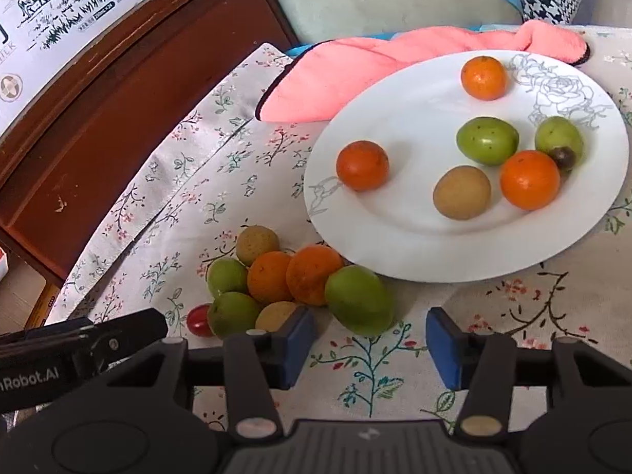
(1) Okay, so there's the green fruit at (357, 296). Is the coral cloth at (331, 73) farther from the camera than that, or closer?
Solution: farther
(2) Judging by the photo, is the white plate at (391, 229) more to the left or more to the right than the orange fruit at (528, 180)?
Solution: left
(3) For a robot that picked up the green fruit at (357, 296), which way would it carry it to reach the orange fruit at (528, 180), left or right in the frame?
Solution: right
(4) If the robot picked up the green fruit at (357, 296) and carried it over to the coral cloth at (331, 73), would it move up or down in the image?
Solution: up
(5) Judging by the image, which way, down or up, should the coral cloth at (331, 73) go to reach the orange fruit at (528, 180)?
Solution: down
